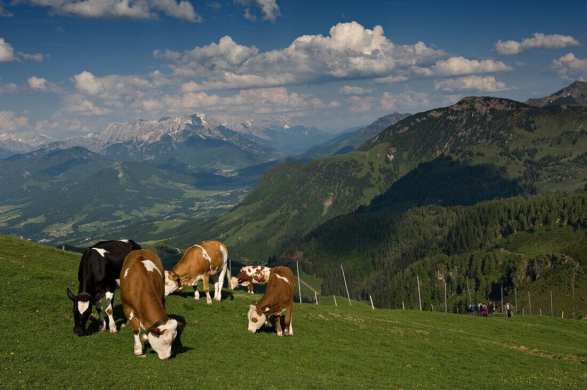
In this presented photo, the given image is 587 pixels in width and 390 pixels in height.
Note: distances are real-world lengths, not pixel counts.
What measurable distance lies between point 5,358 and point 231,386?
37.3 ft

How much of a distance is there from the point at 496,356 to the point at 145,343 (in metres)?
32.3

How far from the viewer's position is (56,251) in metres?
47.4

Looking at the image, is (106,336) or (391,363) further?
(391,363)

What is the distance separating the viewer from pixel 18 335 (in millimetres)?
19484

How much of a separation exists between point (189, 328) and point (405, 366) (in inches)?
667

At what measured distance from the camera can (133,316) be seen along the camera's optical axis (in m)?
19.3

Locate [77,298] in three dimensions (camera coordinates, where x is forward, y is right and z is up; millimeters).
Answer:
(19875, -12533, -6012)

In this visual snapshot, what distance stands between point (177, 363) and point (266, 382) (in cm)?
514

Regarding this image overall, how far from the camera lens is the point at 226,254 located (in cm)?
3225

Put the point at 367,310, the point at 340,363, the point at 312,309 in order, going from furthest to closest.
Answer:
the point at 367,310 > the point at 312,309 > the point at 340,363

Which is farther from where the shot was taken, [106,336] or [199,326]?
[199,326]

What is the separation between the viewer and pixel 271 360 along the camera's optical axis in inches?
896

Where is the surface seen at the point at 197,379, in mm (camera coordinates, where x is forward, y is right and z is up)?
(18234, -5118, -9797)

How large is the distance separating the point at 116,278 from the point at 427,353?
27.3 metres

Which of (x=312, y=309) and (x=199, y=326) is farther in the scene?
(x=312, y=309)

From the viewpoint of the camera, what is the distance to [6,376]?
1577 centimetres

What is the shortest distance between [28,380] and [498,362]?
3520 centimetres

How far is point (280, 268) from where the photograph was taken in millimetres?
31062

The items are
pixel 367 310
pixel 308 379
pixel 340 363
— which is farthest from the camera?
pixel 367 310

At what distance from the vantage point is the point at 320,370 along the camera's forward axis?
2312 centimetres

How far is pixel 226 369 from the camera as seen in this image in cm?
2022

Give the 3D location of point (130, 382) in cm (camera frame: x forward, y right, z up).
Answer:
(1691, -803, -927)
